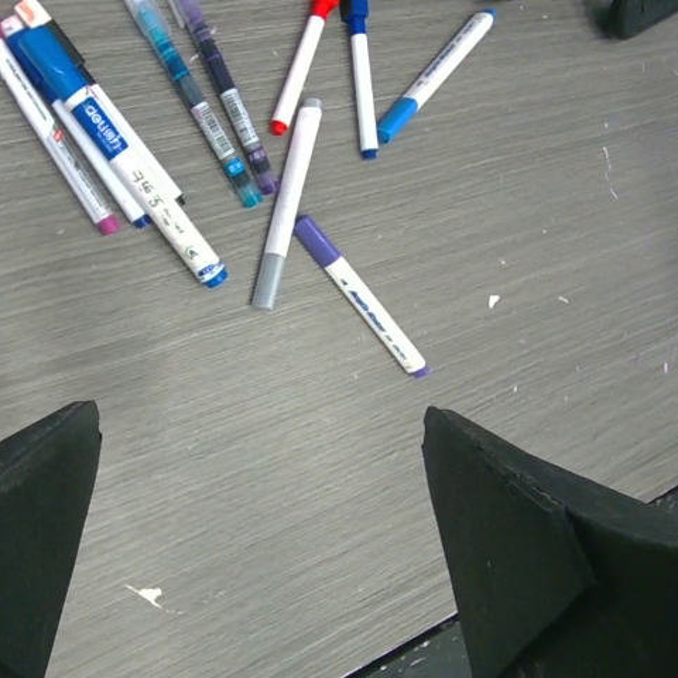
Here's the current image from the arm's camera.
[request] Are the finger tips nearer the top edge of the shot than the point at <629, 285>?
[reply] No.
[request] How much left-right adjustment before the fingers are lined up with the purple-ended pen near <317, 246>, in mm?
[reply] Roughly 29 millimetres right.
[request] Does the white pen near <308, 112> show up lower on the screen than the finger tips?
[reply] No.
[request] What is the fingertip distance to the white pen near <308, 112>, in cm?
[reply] 24.1 centimetres in a straight line.
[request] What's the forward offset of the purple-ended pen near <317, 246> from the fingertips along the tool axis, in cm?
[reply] About 18.2 centimetres along the axis.
